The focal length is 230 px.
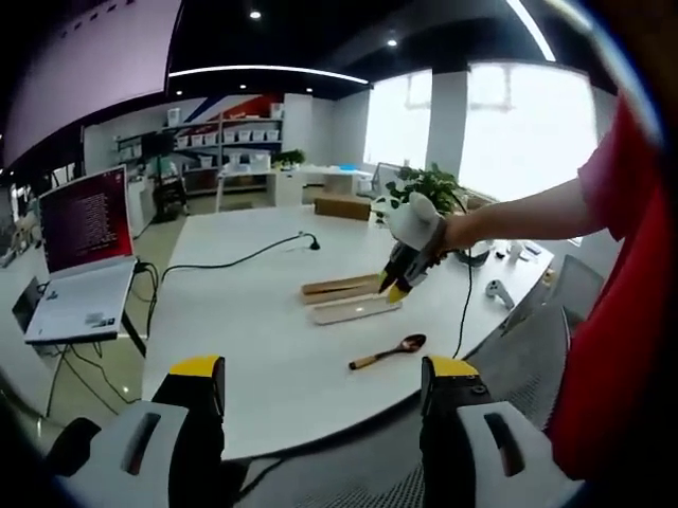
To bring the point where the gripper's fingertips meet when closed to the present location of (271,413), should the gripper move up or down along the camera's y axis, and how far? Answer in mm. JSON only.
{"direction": "down", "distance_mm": 200}

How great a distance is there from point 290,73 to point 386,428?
6.19 m

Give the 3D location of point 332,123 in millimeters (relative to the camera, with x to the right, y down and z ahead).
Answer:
(-16, -3785, 5567)

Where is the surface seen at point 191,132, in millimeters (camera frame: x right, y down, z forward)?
(-3664, -3207, 4292)

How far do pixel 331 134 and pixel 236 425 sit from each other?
21.617 feet

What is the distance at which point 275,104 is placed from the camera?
480.1cm

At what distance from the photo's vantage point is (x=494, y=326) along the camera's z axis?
48.8cm

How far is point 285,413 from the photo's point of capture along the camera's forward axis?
0.29m

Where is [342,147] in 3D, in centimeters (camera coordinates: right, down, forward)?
(26.3, -285.1, 538.0)

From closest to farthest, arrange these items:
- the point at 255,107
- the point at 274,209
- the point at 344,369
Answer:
1. the point at 344,369
2. the point at 274,209
3. the point at 255,107

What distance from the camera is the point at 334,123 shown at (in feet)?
18.34

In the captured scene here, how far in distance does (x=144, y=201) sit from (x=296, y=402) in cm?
441.0

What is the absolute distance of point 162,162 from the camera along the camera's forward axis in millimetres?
2930

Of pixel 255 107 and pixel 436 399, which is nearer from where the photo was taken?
pixel 436 399

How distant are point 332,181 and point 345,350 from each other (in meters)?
3.96

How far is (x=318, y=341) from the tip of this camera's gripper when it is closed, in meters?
0.34

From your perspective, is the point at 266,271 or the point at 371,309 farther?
the point at 266,271

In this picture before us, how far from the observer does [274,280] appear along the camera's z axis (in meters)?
0.62

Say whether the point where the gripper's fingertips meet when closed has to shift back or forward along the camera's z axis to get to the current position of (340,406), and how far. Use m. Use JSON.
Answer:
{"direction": "forward", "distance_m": 0.184}

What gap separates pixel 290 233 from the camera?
93.5 cm

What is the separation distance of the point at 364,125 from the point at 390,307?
196.87 inches

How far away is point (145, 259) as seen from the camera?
2.11 m

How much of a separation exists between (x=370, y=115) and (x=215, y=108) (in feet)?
13.19

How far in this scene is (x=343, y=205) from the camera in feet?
3.81

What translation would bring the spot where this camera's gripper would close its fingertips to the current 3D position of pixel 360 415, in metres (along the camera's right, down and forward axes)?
(0.048, 0.207, 0.171)

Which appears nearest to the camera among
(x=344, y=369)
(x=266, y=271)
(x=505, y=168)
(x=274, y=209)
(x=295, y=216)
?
(x=344, y=369)
